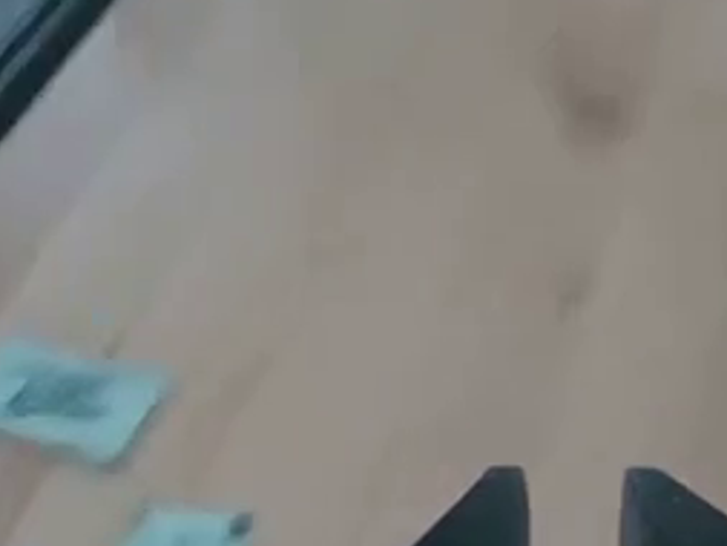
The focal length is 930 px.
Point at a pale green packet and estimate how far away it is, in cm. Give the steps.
Location: (70, 400)
Edges: (44, 443), (71, 355)
Size in the image = √((71 - 44)² + (443 - 355)²) = 92 px
Actual size ≈ 3.1 cm
Distance from the camera = focal length × actual size / size in the image = 930 × 3.1 / 92 = 31.3 cm
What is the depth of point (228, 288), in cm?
32.1
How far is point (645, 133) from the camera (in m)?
0.36
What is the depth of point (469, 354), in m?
0.31
